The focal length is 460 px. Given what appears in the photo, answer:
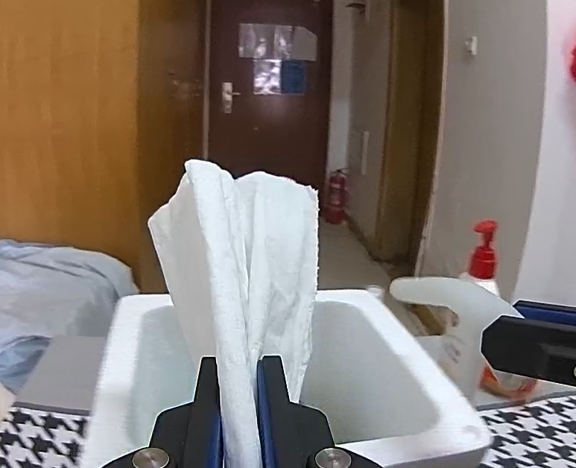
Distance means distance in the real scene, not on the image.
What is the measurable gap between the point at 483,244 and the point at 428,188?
1.976 m

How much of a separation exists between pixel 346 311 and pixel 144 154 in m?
1.270

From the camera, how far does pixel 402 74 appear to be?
267.2cm

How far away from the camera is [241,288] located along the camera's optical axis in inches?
5.19

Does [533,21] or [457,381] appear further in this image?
[533,21]

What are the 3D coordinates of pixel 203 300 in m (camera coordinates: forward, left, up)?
(0.130, 0.024, -0.019)

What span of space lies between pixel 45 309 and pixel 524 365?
3.760 feet

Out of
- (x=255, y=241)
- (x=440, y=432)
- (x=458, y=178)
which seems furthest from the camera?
(x=458, y=178)

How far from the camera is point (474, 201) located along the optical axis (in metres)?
1.764

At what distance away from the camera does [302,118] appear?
3802mm

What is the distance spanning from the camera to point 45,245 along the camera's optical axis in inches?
52.84

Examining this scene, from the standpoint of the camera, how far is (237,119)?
374.8 centimetres

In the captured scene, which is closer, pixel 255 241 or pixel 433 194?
pixel 255 241

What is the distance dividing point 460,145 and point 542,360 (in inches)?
75.73

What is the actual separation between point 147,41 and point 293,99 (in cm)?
251.1

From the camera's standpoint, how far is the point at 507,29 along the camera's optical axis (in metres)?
1.437

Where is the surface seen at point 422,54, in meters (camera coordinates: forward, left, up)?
(2.615, -0.855, 1.111)

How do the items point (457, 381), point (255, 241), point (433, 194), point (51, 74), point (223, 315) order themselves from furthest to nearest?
point (433, 194) > point (51, 74) > point (457, 381) > point (255, 241) > point (223, 315)

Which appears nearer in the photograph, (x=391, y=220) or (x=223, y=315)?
(x=223, y=315)

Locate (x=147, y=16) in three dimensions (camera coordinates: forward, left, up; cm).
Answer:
(130.2, 43.3, 70.1)

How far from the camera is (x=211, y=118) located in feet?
12.210

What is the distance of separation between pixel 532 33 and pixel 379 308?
1.444 meters

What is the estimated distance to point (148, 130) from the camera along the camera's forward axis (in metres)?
1.452
